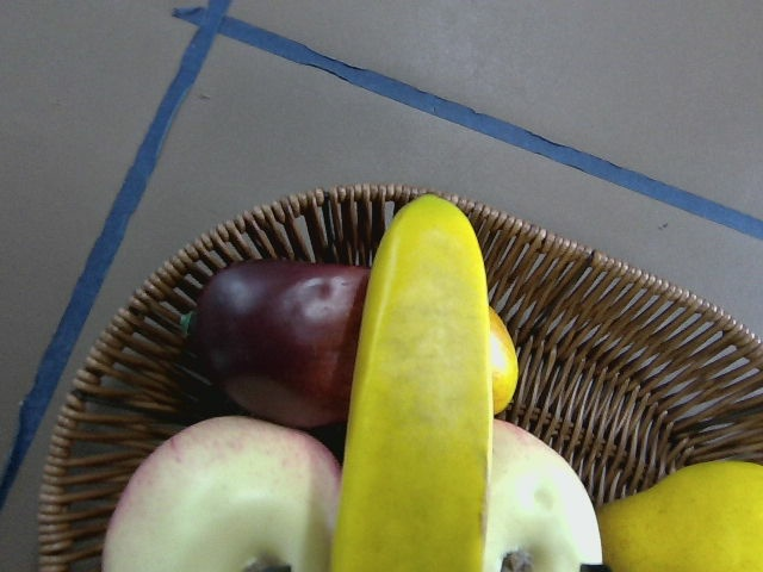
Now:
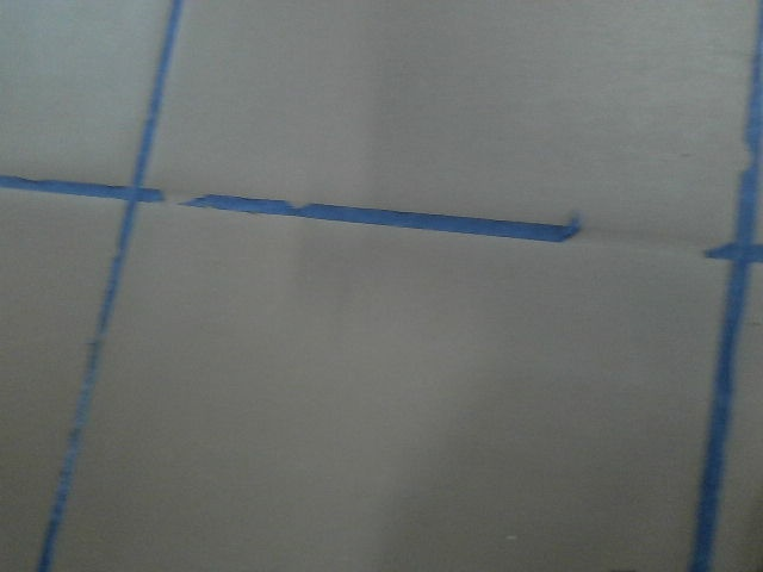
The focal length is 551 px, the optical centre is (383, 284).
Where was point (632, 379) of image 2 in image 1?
[48, 129]
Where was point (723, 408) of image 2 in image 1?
[140, 179]
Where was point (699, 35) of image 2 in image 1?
out of view
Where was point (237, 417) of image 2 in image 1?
out of view
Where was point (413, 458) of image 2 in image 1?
out of view
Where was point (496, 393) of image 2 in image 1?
out of view
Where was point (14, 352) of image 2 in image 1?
out of view
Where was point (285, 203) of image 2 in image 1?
out of view
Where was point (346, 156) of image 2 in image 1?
out of view
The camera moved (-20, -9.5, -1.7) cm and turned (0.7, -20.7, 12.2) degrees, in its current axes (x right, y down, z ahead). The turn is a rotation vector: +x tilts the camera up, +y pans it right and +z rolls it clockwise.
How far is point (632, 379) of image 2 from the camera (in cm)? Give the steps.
Match in image 1: (48, 129)
Lens distortion: small
Without the rotation = (48, 129) rotated by (-0.7, 20.7, -12.2) degrees = (259, 201)
Disparity in x = 259 - 632 = -373 px
Pixels from centre = 259 - 383 = -124 px
Depth = (focal length * move right - pixels from centre * move ahead) / disparity = (551 * (-20) - (-124) * (-1.7)) / (-373) = (-11020 - 210.8) / (-373) = -11230.8 / (-373) = 30.1 cm
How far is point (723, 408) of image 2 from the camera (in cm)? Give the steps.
Match in image 1: (140, 179)
Lens distortion: small
Without the rotation = (140, 179) rotated by (-0.7, 20.7, -12.2) degrees = (338, 224)
Disparity in x = 338 - 723 = -385 px
Pixels from centre = 338 - 383 = -45 px
Depth = (focal length * move right - pixels from centre * move ahead) / disparity = (551 * (-20) - (-45) * (-1.7)) / (-385) = (-11020 - 76.5) / (-385) = -11096.5 / (-385) = 28.8 cm
